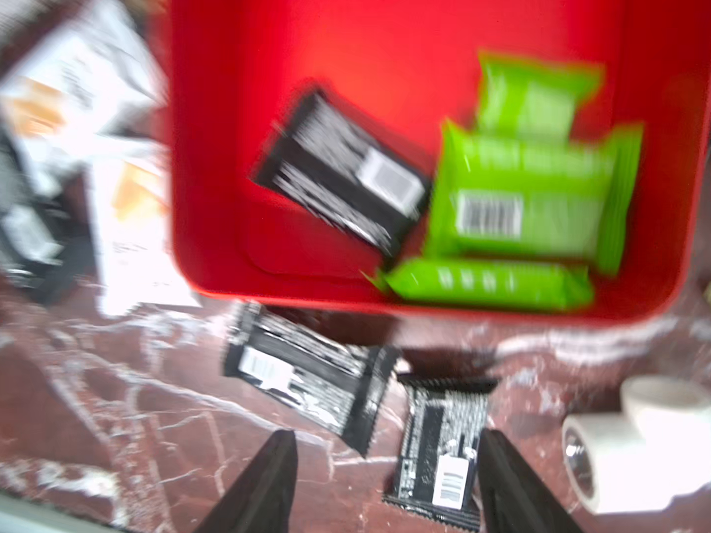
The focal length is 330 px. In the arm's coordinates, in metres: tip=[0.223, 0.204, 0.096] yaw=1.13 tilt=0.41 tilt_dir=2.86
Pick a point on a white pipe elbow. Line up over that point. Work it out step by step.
White pipe elbow: pixel (639, 442)
Where the gripper would land: (396, 356)
Error right in the image ≈ 0.110 m
Error up in the image ≈ -0.029 m
Image right, in the arm's axes = (cos(yaw), sin(yaw)) = (cos(1.13), sin(1.13)) = (0.427, 0.904)
Image up, in the arm's axes = (-sin(yaw), cos(yaw)) = (-0.904, 0.427)
Move = error right * image right + error up * image up = 0.110 * (0.427, 0.904) + (-0.029) * (-0.904, 0.427) = (0.073, 0.087) m
Goal = tip + move = (0.223, 0.204) + (0.073, 0.087) = (0.296, 0.291) m
Length of the move = sqrt(0.073^2 + 0.087^2) = 0.114 m
Already lined up (within 0.02 m)? 0.114 >= 0.02, so no
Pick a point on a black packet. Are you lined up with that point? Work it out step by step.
Black packet: pixel (436, 452)
Where the gripper would land: (396, 356)
Error right in the image ≈ 0.022 m
Error up in the image ≈ -0.049 m
Image right, in the arm's axes = (cos(yaw), sin(yaw)) = (cos(1.13), sin(1.13)) = (0.427, 0.904)
Image up, in the arm's axes = (-sin(yaw), cos(yaw)) = (-0.904, 0.427)
Move = error right * image right + error up * image up = 0.022 * (0.427, 0.904) + (-0.049) * (-0.904, 0.427) = (0.054, -0.001) m
Goal = tip + move = (0.223, 0.204) + (0.054, -0.001) = (0.277, 0.203) m
Length of the move = sqrt(0.054^2 + (-0.001)^2) = 0.054 m
Lined up (within 0.02 m)? 0.054 >= 0.02, so no
